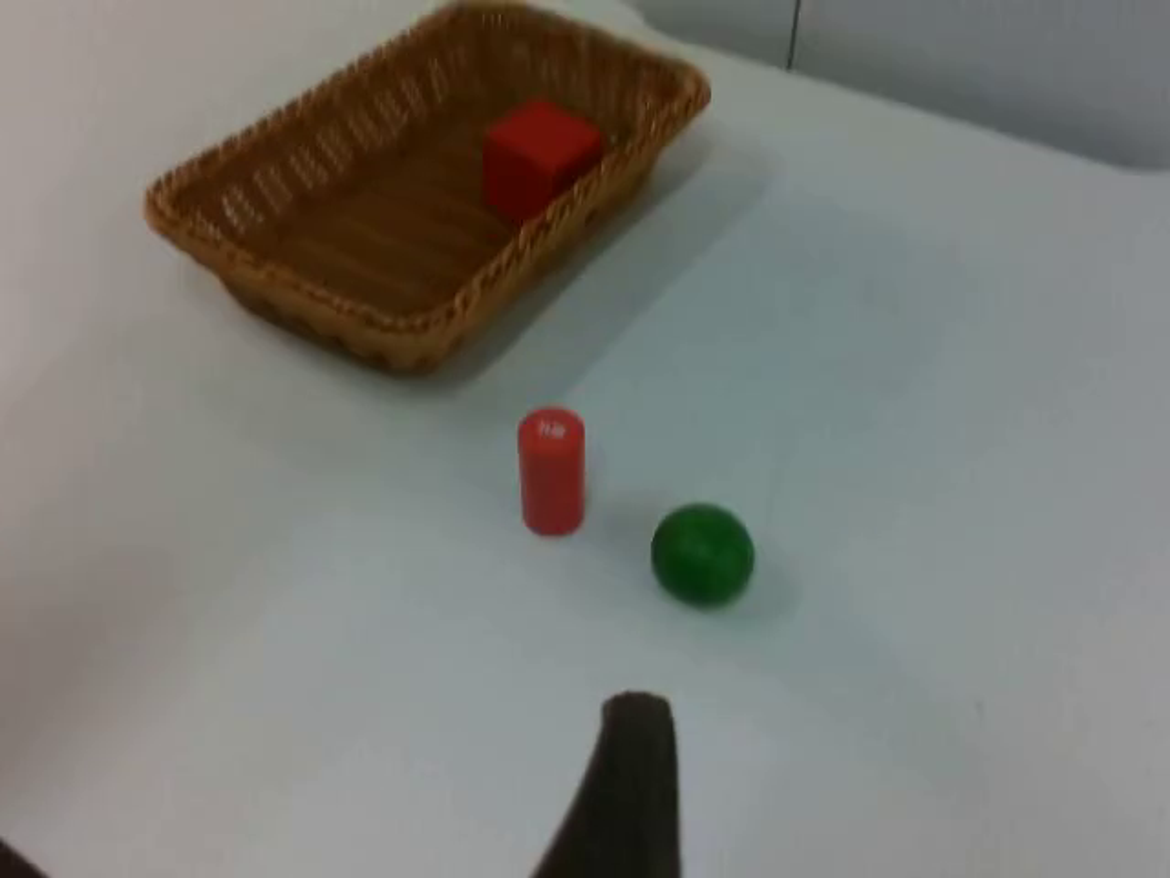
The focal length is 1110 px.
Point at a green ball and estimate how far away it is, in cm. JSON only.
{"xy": [701, 549], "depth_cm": 45.1}
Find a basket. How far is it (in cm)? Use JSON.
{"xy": [339, 218], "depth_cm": 64.6}
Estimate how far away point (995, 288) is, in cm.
61.7
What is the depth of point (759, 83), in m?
0.768
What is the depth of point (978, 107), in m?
0.760
